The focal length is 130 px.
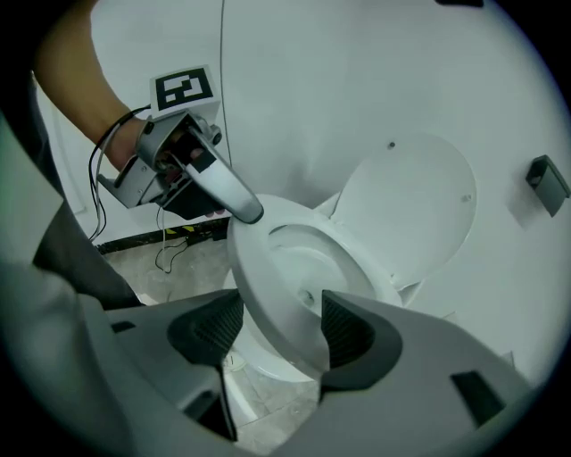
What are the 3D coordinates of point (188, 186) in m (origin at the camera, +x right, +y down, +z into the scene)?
(-0.103, -0.042, 0.125)

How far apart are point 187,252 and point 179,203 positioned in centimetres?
74.3

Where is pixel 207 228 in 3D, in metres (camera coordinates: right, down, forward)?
(-0.501, 0.017, 0.813)

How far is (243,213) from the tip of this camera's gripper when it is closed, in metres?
0.076

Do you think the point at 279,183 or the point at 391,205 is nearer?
the point at 391,205

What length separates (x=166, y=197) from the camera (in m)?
0.128

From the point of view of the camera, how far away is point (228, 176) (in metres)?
0.111

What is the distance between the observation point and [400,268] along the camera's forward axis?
0.305 m

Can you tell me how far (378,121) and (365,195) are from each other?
20.26 inches

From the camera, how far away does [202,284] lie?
2.015 feet

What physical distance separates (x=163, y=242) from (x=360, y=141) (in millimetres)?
1234

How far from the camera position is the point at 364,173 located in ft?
1.229

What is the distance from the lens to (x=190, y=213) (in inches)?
5.81

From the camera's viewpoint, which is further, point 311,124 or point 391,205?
point 311,124

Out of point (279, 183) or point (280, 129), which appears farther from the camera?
point (279, 183)

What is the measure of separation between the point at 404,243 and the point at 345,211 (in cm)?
20.9

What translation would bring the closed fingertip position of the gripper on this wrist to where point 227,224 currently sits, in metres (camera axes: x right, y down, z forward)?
(-0.381, -0.060, 0.774)

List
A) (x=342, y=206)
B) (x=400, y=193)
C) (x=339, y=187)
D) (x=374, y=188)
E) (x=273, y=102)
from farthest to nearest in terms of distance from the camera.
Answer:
(x=339, y=187), (x=273, y=102), (x=342, y=206), (x=374, y=188), (x=400, y=193)

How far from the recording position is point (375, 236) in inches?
14.59

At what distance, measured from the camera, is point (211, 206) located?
14.4 centimetres

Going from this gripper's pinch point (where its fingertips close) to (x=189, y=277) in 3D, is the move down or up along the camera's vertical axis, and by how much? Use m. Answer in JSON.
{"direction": "down", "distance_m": 0.226}

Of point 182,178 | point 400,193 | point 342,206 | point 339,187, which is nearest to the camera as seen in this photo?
point 182,178

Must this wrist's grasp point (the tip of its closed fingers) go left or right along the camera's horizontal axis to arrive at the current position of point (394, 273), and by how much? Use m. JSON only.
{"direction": "right", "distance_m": 0.331}

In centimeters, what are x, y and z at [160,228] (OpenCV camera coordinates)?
(-72.7, 2.0, 62.6)

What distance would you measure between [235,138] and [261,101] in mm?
227

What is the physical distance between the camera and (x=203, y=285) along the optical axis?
0.612 metres

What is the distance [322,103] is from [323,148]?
0.992 ft
